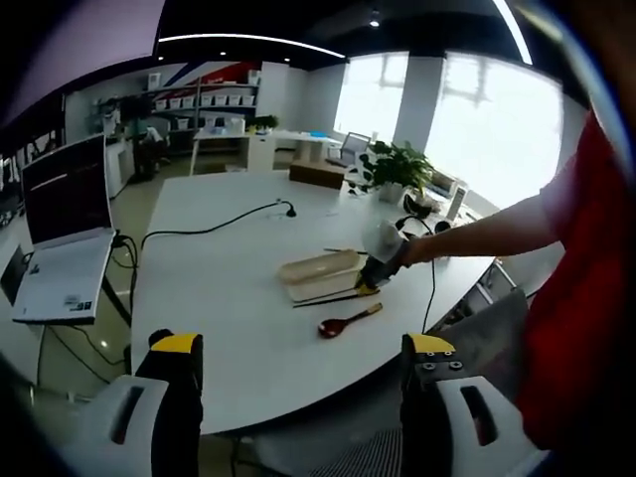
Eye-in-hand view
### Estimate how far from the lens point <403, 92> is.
238.3 cm

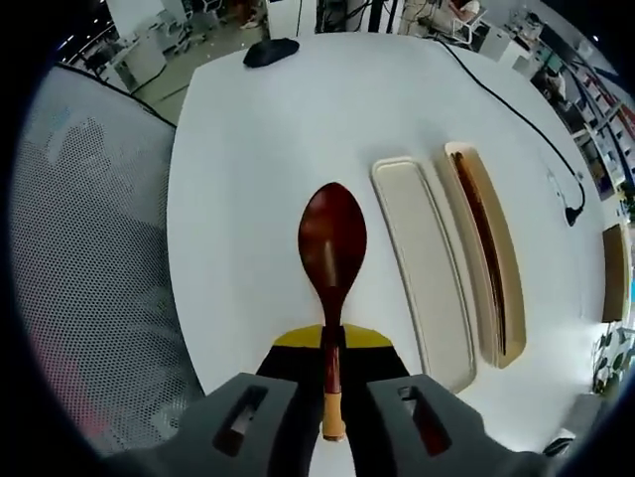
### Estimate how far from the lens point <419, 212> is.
18.1 cm

